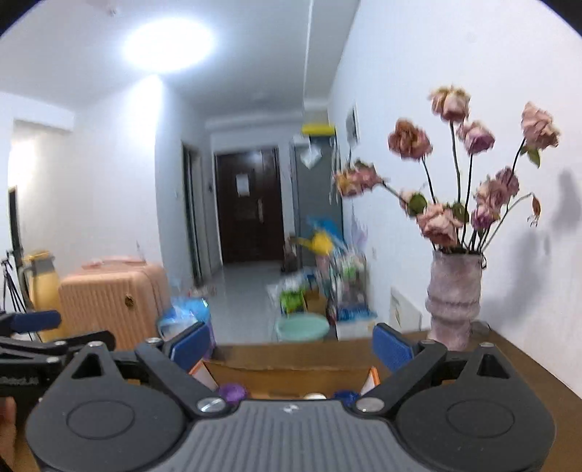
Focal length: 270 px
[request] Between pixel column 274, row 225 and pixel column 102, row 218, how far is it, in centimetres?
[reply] 297.9 cm
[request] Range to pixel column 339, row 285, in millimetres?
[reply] 2162 mm
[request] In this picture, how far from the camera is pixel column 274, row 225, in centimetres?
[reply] 484.4 cm
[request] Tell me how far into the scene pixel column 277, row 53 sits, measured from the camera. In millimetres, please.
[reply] 2199 mm
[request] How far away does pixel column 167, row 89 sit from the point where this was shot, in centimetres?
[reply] 252.5 cm
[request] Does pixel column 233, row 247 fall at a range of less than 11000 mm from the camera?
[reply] yes
